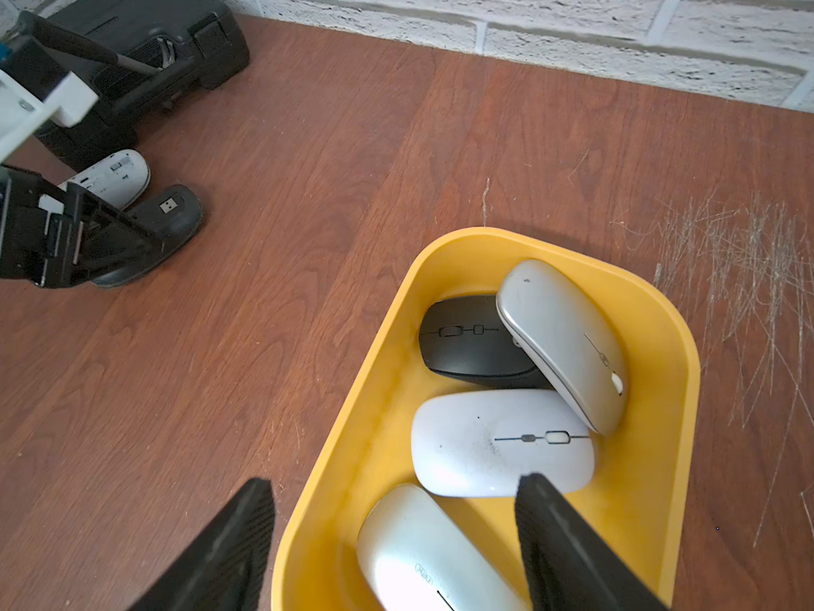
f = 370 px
How far is the silver mouse at (559, 342) from where the picture was taken? (Unit: millimeters)
211

Give me a length estimate for the silver mouse at (559, 342). (Unit: millimeters)
102

Estimate the actual length of the scuffed white mouse at (497, 444). (Unit: millimeters)
110

Which is more close to camera, the black case or the glossy white mouse at (418, 557)?
glossy white mouse

